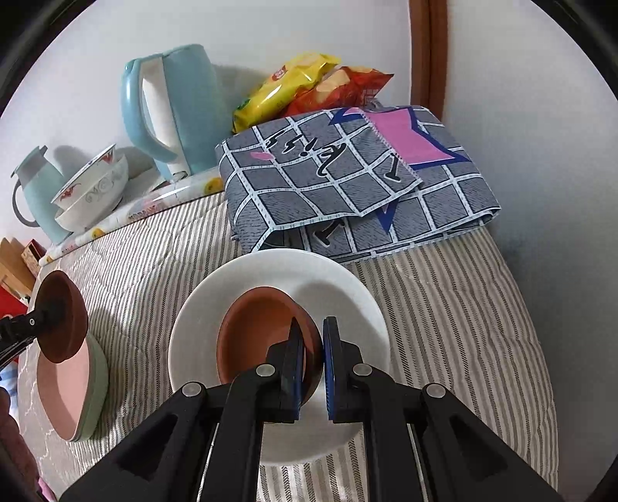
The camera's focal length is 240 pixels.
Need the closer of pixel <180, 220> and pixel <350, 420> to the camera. pixel <350, 420>
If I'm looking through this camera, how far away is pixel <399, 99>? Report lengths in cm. 38.6
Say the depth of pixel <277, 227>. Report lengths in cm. 15.6
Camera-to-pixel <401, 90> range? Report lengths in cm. 37.0
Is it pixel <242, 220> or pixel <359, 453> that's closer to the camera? pixel <359, 453>
